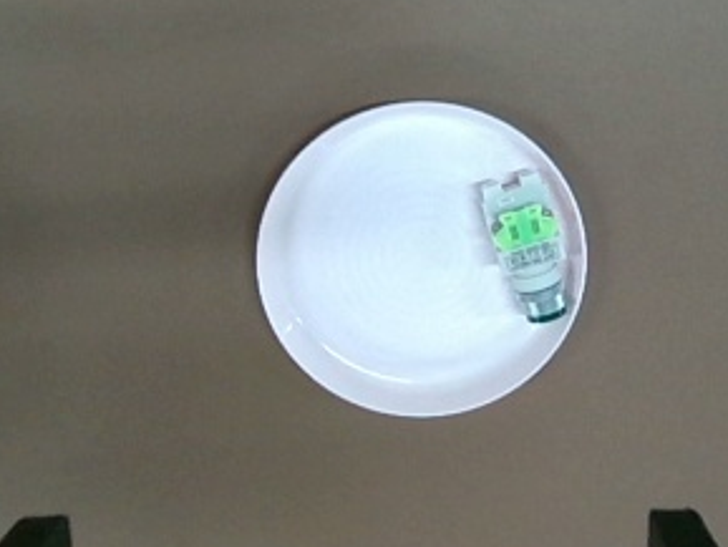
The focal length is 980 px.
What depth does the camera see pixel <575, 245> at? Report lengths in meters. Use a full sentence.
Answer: Pixel <575, 245> sits 0.541 m from the camera.
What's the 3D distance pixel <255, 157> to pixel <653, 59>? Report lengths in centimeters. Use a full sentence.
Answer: Taking depth into account, pixel <255, 157> and pixel <653, 59> are 22.8 cm apart.
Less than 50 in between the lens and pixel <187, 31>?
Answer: yes
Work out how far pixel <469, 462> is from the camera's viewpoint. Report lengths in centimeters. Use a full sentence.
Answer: Relative to the camera, pixel <469, 462> sits at a depth of 60.2 cm.
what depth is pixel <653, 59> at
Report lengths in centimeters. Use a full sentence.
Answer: Pixel <653, 59> lies at roughly 52.0 cm from the camera.
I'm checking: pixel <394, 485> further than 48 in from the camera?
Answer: no
